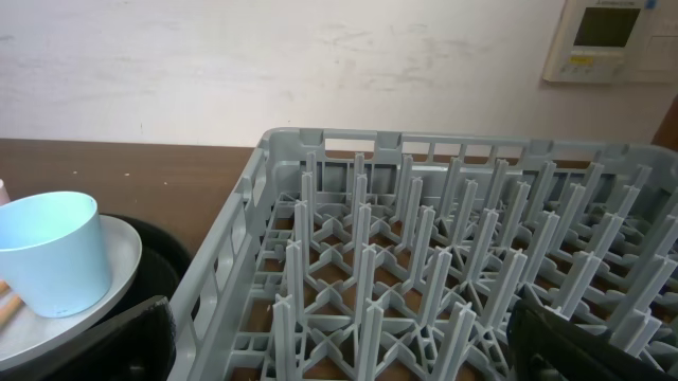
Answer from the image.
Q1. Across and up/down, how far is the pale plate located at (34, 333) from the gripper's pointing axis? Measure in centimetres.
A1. Move the gripper 24.1 centimetres left and 14.6 centimetres down.

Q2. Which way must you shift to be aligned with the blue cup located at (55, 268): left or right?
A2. For the blue cup located at (55, 268), it's left.

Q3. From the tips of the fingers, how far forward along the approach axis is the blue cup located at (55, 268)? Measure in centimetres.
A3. Roughly 13.1 centimetres.

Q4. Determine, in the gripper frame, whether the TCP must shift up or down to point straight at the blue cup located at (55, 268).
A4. In the gripper's own frame, pointing straight at the blue cup located at (55, 268) requires the gripper to move down.

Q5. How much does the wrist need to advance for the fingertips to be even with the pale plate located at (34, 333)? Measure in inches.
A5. 4.9 inches or so.

